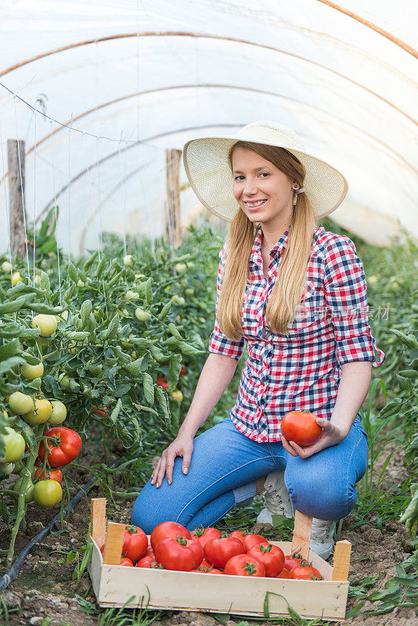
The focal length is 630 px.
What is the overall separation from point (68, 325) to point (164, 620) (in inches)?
36.2

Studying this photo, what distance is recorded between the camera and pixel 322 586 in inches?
62.7

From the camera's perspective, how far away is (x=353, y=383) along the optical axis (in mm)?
1938

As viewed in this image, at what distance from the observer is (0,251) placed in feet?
10.1

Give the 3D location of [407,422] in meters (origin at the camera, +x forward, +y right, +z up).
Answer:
(2.13, 0.67, -0.37)

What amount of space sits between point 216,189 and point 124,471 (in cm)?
118

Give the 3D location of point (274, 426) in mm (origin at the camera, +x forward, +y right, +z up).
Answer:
(2105, 219, -379)

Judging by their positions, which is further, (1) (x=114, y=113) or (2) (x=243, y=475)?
(1) (x=114, y=113)

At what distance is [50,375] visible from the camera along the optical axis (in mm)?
1933

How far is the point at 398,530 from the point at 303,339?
28.7 inches

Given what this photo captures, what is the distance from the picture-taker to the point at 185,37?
11.8 feet

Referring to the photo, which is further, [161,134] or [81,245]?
[81,245]

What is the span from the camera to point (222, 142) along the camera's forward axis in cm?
227

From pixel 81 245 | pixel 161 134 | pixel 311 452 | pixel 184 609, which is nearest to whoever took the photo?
pixel 184 609

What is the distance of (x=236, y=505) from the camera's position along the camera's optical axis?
2279 mm

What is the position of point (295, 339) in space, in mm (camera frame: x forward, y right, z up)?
(2074, 286, -87)

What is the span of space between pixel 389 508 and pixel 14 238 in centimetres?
224

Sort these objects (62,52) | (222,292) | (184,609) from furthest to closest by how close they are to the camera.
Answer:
(62,52), (222,292), (184,609)

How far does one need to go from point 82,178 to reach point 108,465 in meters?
3.37

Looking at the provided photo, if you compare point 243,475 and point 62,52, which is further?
point 62,52

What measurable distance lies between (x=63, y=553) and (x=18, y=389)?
64 centimetres

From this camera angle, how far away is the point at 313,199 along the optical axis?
2.30 m

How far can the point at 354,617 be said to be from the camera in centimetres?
166
